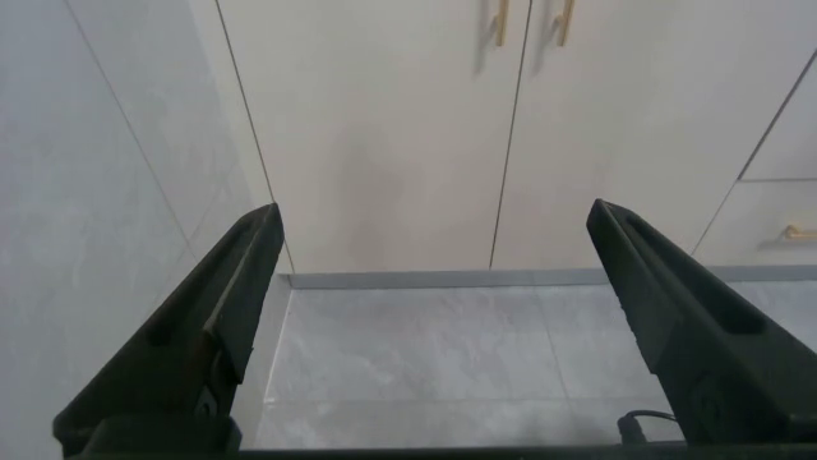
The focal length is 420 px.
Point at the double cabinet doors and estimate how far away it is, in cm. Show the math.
Position in the image: (382, 128)
Opposite edges: (258, 136), (761, 136)
Size in the image = 761 − 258 = 503 px
True size ≈ 79.9 cm
Distance = focal length × true size / size in the image = 420 × 79.9 / 503 = 66.7 cm
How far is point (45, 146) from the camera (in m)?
0.35
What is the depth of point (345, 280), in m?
0.94
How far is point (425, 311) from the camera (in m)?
0.90
